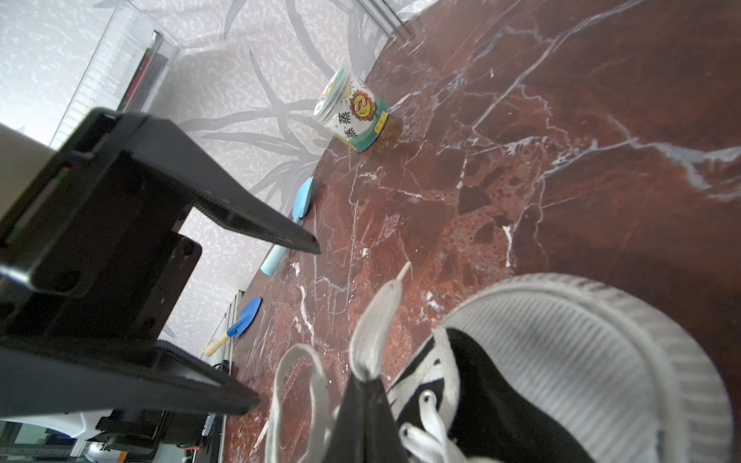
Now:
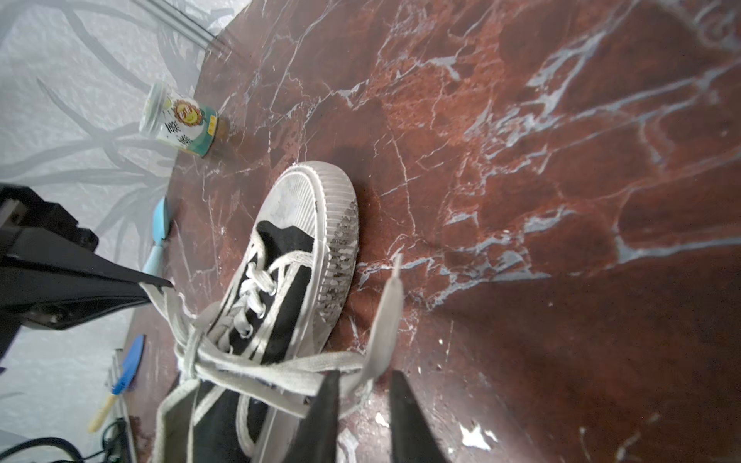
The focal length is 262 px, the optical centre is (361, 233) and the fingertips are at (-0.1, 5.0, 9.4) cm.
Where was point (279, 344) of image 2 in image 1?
out of view
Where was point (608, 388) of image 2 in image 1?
out of view
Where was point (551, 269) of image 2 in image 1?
out of view
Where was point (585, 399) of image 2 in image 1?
out of view
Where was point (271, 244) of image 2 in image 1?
[475, 390]
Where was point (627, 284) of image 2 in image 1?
out of view
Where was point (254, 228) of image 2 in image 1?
[441, 326]
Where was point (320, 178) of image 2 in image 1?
[676, 369]
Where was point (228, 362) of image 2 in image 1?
out of view
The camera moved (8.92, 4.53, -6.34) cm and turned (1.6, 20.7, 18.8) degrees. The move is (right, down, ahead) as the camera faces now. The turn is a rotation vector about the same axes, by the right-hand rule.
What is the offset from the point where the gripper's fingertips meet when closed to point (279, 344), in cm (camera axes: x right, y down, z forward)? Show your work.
Same point in image 1: out of view, so can't triangulate
Depth by eye ≈ 14.8 cm
Right of the camera ≈ -4.6 cm
Down from the camera ≈ 5.9 cm
Offset = (right, down, depth) − fingertips = (-4.6, 5.9, 14.8) − (-0.1, 5.0, 9.4) = (-4.5, 0.9, 5.4) cm
Is that point where the fingertips would close? no
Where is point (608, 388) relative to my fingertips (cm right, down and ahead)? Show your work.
Same point in image 1: out of view, so can't triangulate
Depth by eye ≈ 9.0 cm
Right of the camera ≈ 8.5 cm
Down from the camera ≈ 5.0 cm
Offset = (right, down, depth) − fingertips = (8.5, 5.0, 9.0) − (-0.1, 5.0, 9.4) = (8.6, 0.0, -0.4) cm
Is that point where the fingertips would close? no
